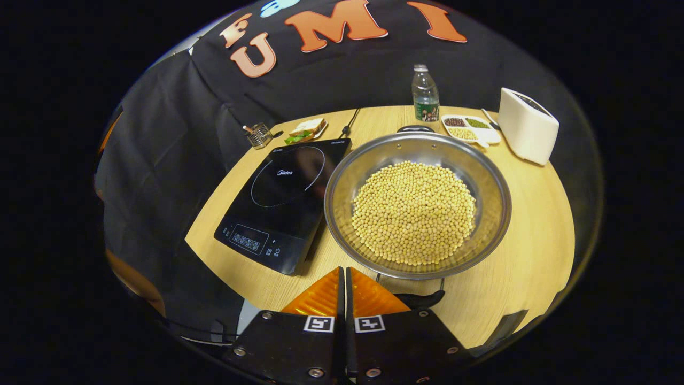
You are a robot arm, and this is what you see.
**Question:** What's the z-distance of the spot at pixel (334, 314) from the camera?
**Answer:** 7.9 cm

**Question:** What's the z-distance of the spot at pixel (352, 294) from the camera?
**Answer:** 10.0 cm

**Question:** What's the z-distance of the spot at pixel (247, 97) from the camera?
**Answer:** 59.2 cm

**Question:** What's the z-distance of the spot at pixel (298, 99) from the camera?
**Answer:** 66.8 cm

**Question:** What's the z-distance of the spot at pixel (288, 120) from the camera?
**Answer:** 75.8 cm

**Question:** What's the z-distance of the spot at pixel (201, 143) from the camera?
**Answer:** 69.1 cm

